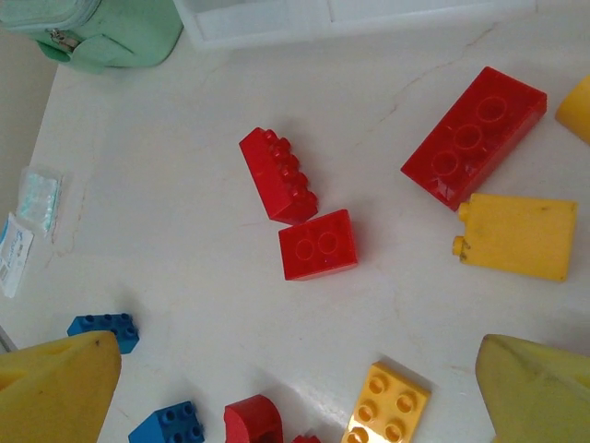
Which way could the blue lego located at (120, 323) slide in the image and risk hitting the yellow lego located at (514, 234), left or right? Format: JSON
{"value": "right"}
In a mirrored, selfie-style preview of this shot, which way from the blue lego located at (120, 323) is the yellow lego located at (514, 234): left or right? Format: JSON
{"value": "left"}
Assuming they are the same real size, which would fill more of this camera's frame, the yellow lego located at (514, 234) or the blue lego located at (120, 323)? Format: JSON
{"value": "the yellow lego"}
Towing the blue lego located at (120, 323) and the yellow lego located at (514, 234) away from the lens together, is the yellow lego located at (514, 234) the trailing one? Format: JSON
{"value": "yes"}
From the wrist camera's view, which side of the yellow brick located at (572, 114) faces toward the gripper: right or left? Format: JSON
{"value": "left"}
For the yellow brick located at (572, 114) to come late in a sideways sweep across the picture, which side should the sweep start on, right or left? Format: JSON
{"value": "left"}
